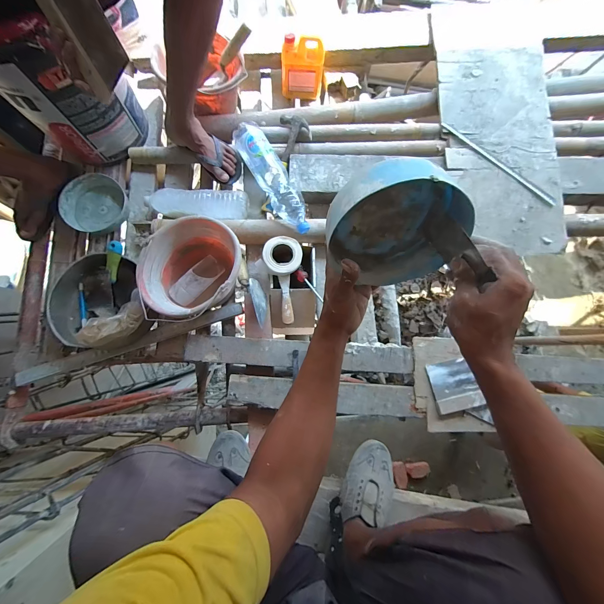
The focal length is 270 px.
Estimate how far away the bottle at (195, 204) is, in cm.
80.2
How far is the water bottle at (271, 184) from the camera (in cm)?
76.3
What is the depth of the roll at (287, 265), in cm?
74.8
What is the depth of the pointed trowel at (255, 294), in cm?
73.4
